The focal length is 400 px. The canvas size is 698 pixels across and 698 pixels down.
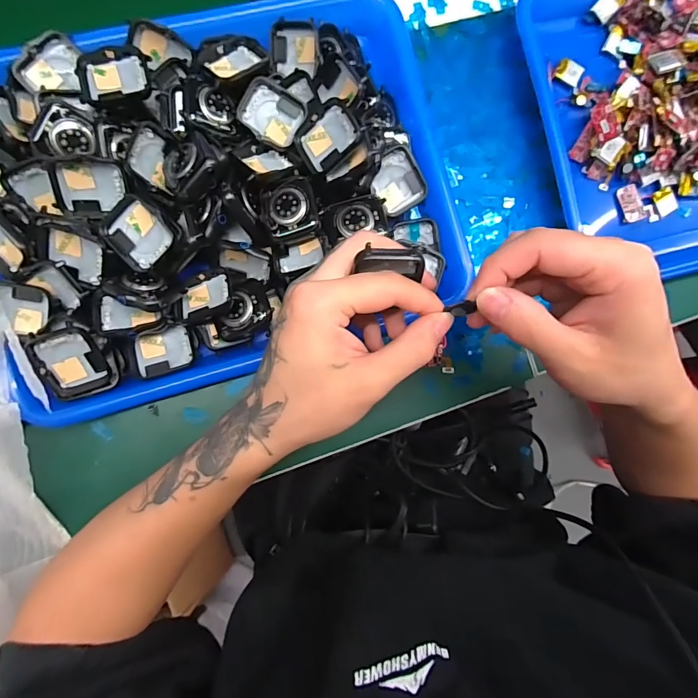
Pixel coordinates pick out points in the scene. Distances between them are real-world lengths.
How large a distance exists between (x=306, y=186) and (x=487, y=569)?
0.306 metres

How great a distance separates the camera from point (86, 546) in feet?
0.791

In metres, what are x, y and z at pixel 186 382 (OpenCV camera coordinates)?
(-0.114, 0.024, 0.283)

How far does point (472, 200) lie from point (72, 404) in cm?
33.1

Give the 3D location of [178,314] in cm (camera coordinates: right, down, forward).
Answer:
(-11.9, -2.4, 28.1)

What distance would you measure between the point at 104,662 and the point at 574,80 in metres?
0.534

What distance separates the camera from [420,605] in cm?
28.8

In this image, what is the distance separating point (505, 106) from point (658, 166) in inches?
5.20

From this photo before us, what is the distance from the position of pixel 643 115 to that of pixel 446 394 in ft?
0.880

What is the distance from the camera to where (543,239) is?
0.188 m

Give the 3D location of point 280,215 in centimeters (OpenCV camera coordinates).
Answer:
(-4.6, -8.9, 27.0)

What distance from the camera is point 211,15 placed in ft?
0.925

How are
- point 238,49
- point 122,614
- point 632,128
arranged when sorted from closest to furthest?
1. point 122,614
2. point 238,49
3. point 632,128

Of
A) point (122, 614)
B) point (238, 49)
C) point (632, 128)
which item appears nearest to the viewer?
point (122, 614)

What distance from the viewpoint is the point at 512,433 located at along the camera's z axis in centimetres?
50.0

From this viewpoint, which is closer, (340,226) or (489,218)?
(340,226)

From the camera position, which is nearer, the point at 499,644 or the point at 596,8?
the point at 499,644

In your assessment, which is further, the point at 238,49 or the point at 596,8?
the point at 596,8

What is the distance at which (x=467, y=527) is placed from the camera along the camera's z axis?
1.258 ft

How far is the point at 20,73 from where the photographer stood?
259 millimetres

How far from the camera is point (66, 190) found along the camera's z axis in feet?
0.855

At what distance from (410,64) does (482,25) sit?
0.299 feet

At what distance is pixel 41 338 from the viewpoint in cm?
25.3
